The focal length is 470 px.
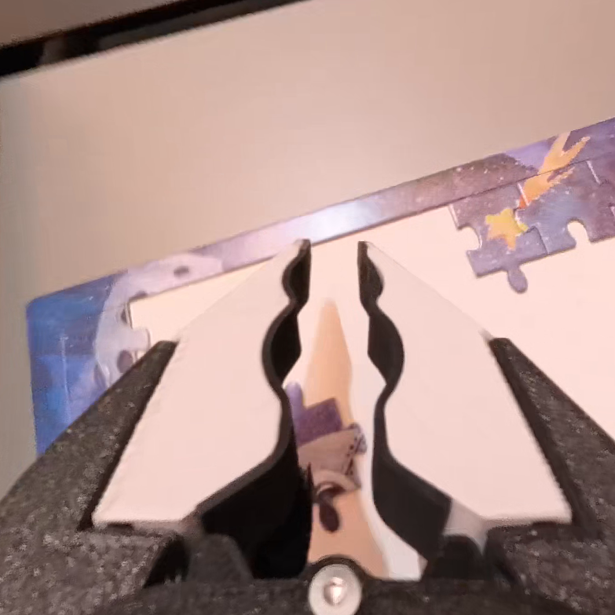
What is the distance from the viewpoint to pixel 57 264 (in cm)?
20.3

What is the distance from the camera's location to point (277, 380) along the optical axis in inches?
3.74

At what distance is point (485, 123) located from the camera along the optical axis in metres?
0.182

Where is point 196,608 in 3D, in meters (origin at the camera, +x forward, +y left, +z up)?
(0.052, 0.011, -0.032)

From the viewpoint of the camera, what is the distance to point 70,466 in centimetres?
7.4

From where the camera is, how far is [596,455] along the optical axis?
6.9 cm

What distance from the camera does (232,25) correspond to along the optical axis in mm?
217

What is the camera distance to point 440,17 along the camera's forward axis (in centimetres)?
19.7

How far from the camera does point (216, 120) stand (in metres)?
0.206

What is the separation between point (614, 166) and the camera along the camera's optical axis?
0.548 feet

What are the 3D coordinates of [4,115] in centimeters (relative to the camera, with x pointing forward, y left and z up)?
(22.8, 14.0, 9.1)
